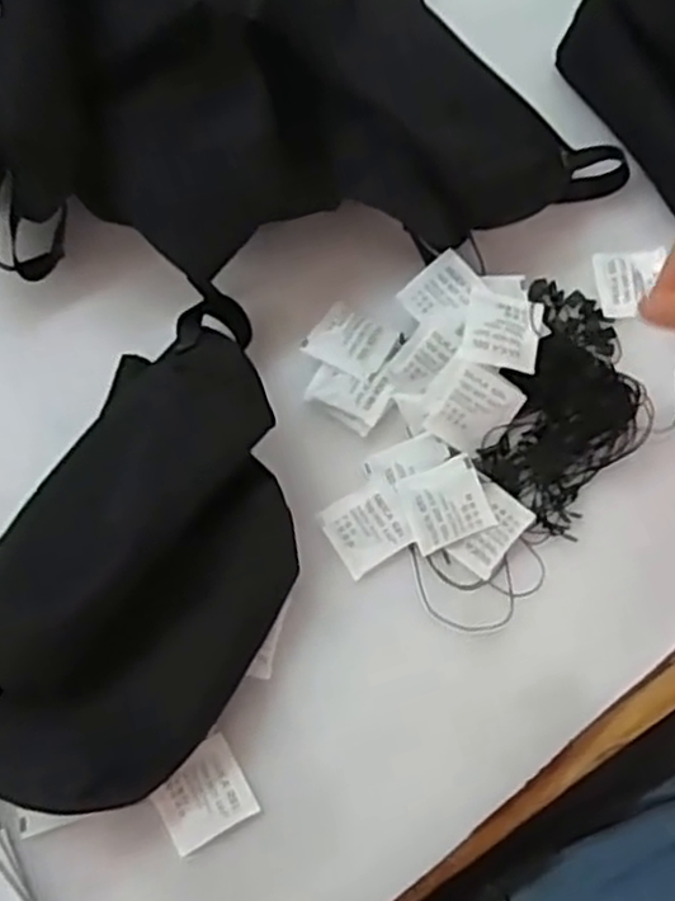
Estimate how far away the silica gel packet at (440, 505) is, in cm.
43.0
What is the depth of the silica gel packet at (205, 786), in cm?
39.3
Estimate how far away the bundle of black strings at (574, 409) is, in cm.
44.4
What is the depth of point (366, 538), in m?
0.43
